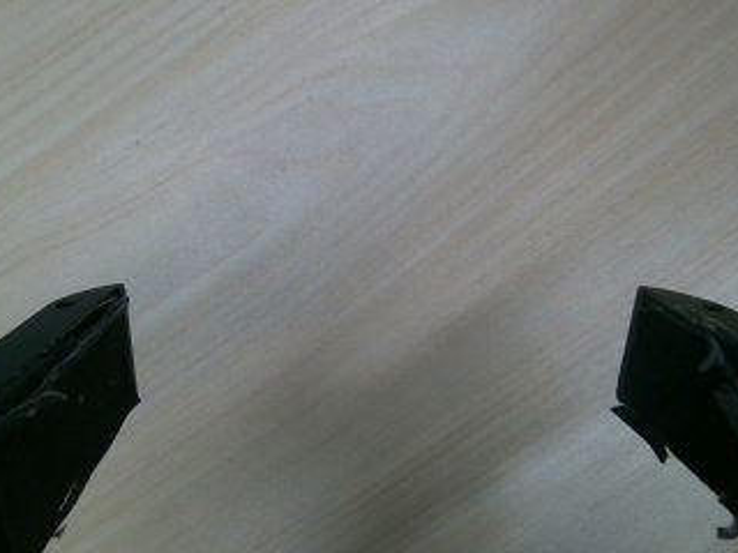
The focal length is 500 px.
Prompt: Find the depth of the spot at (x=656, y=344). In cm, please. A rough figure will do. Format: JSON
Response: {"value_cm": 8}

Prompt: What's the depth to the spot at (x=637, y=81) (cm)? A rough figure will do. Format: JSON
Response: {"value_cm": 14}

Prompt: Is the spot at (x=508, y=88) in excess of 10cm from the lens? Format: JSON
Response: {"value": true}

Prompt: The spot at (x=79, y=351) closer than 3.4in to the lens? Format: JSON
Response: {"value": true}

